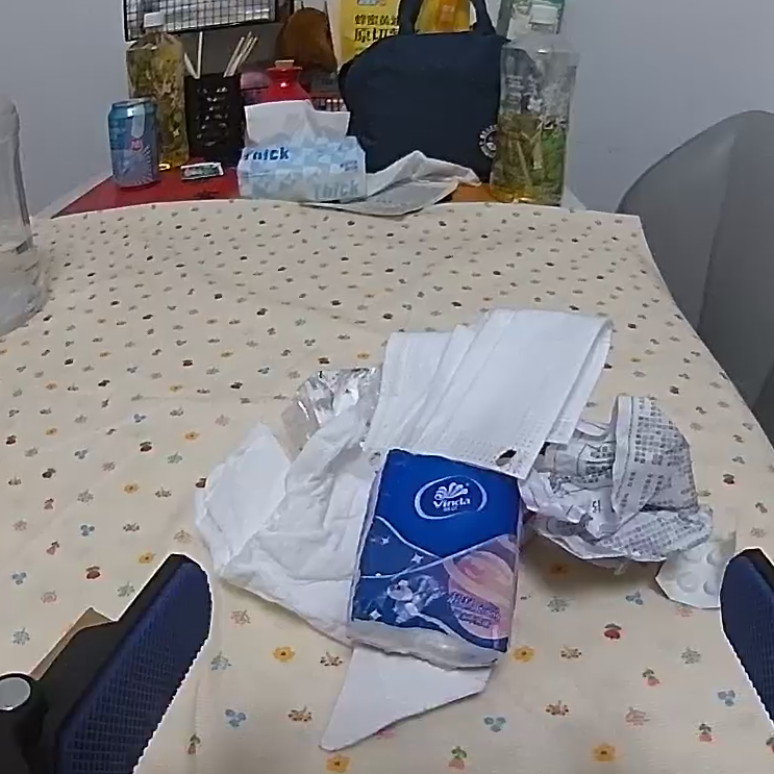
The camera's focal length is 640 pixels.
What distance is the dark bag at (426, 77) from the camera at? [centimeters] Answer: About 70.7 centimeters from the camera.
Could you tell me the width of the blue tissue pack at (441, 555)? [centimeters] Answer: I'd put it at 5.4 centimeters.
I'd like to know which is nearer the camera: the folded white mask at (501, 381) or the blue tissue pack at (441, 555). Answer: The blue tissue pack.
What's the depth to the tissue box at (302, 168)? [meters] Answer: The camera is 0.635 meters from the tissue box at (302, 168).
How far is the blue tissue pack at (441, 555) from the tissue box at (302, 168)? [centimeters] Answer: That's roughly 53.6 centimeters.
